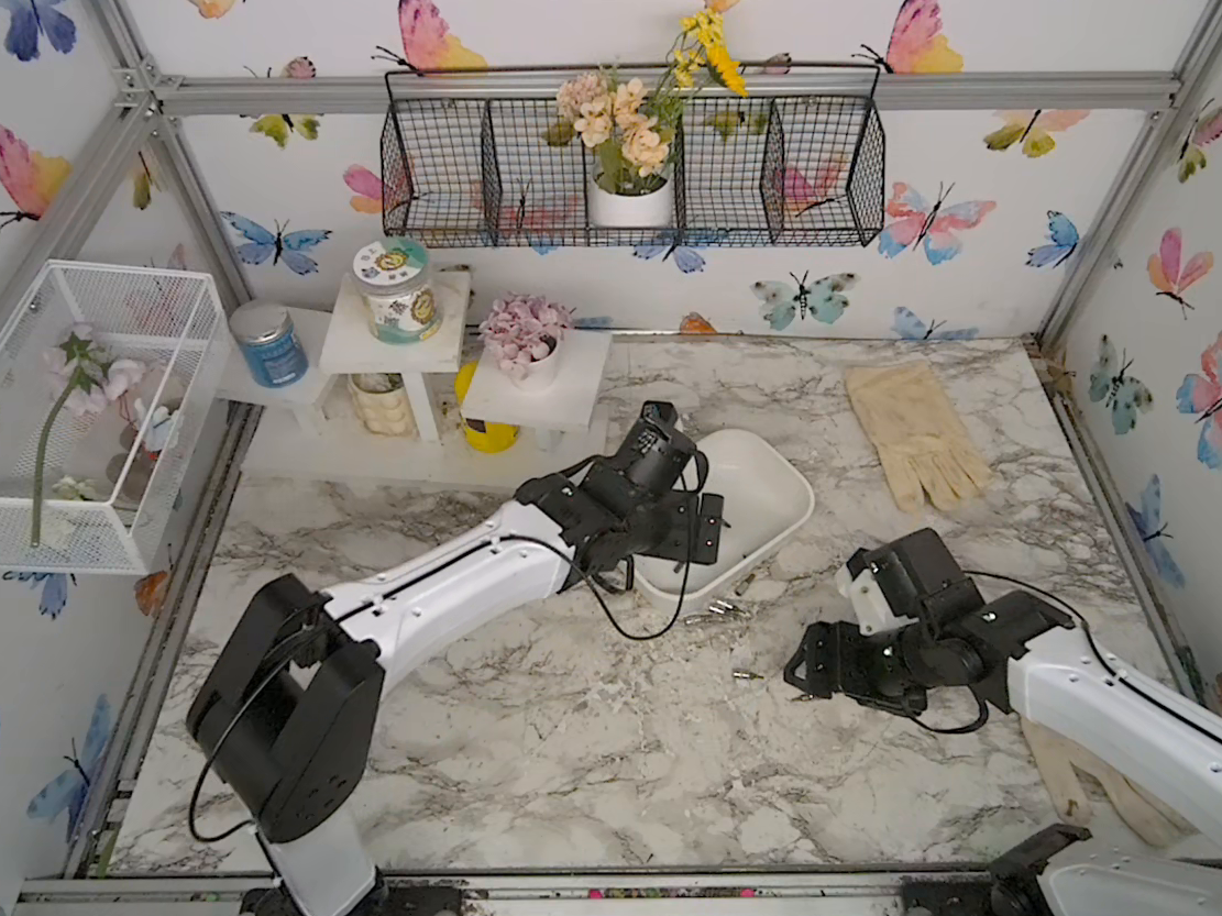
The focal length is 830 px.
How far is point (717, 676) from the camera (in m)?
0.91
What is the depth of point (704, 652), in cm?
93.0
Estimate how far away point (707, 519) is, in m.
0.79
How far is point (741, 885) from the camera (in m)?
0.78
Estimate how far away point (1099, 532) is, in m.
1.03
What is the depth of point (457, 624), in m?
0.53
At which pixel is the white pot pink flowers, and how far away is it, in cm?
(525, 332), 88.5 cm
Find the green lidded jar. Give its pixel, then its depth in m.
(402, 299), 0.862 m
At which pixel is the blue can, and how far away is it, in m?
(274, 352), 0.921 m
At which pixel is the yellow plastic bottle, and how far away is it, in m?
(488, 436), 1.045 m
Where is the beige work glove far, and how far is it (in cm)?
(920, 445), 110.0 cm
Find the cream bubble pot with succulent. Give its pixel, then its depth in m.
(382, 400), 1.052 m
